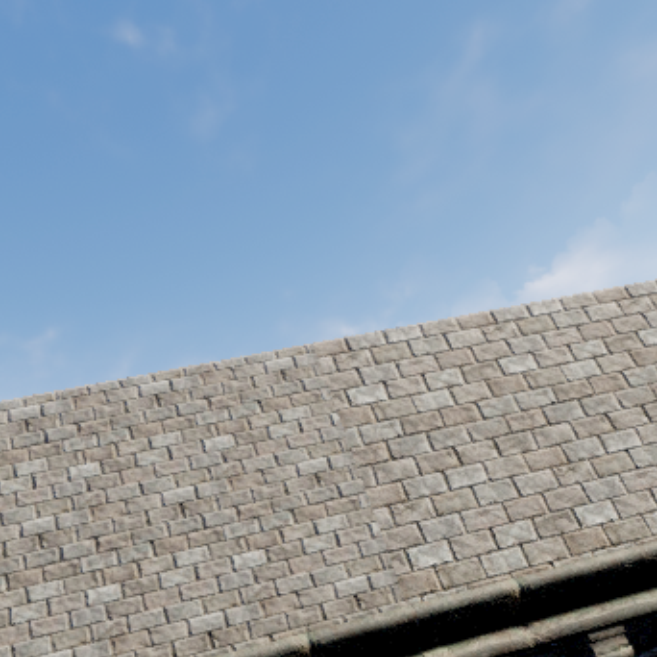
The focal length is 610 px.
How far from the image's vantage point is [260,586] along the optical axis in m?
4.49

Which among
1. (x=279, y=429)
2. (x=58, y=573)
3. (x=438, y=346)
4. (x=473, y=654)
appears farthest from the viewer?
(x=438, y=346)

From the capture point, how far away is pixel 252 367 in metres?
5.58

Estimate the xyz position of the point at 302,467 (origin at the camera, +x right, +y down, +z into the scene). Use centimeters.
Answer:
(-23, 121, 513)

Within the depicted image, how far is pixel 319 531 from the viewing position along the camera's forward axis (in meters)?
4.85

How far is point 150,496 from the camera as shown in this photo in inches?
185

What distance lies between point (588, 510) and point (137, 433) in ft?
12.7

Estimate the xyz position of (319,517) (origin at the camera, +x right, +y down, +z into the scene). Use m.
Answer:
(-0.08, 1.57, 4.91)

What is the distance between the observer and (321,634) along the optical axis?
14.3 ft

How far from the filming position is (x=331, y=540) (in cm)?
482

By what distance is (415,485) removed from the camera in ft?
17.2

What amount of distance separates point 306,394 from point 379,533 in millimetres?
1363

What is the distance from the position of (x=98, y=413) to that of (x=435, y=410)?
299 cm

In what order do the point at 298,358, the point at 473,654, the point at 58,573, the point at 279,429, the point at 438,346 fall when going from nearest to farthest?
1. the point at 58,573
2. the point at 473,654
3. the point at 279,429
4. the point at 298,358
5. the point at 438,346

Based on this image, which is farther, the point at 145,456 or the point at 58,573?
the point at 145,456

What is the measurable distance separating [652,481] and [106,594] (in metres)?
4.72

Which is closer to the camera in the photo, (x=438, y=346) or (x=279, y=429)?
(x=279, y=429)

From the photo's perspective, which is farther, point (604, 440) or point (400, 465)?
point (604, 440)

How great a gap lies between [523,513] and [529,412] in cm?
99

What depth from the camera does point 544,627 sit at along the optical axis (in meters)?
4.87

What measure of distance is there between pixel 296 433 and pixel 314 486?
1.66 ft

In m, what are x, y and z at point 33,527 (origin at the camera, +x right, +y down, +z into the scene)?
(-2.31, 1.57, 4.36)

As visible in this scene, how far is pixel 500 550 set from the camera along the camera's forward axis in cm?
508
